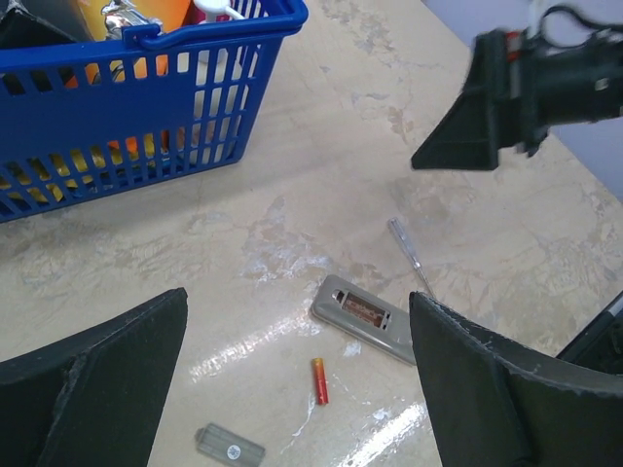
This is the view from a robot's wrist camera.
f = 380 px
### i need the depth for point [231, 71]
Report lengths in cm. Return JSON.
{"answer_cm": 32.8}

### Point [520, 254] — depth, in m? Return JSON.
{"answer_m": 0.520}

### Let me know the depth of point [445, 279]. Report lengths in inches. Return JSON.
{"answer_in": 18.5}

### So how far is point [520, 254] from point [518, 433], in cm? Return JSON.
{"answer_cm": 51.1}

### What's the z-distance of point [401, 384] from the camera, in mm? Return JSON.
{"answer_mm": 393}

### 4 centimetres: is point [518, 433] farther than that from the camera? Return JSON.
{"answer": true}

